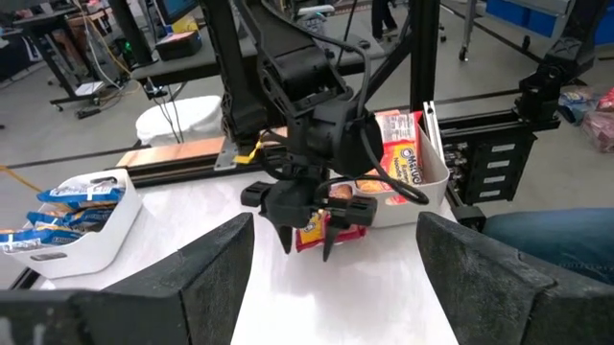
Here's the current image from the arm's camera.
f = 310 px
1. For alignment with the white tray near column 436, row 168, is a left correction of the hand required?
No
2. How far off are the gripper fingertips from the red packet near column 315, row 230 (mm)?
About 355 millimeters straight-line.
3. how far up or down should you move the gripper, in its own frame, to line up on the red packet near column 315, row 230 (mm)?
You'd move 178 millimeters down.
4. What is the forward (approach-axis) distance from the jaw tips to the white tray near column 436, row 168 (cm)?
37.3 centimeters ahead.
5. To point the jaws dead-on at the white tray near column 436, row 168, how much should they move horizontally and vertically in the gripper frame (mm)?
Go 192 millimeters right and 103 millimeters down.
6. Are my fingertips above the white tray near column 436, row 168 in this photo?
No.
